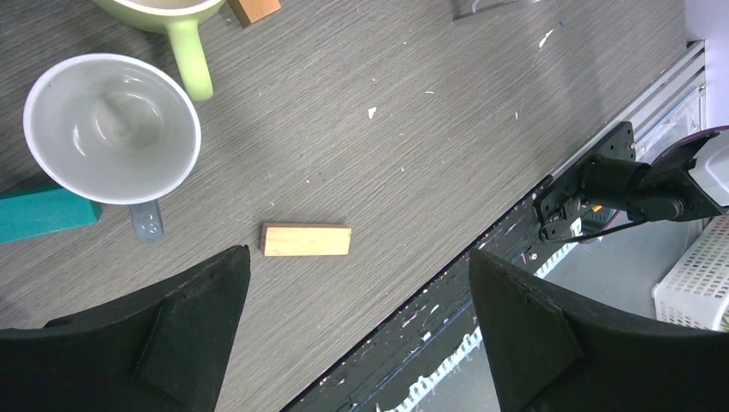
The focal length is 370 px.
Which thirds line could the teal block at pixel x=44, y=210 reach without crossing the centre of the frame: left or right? left
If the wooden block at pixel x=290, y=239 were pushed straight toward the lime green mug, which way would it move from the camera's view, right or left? left
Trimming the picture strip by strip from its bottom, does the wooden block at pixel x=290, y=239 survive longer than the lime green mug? no
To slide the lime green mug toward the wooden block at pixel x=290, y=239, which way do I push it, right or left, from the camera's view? right
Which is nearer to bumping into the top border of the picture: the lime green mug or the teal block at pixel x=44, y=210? the lime green mug
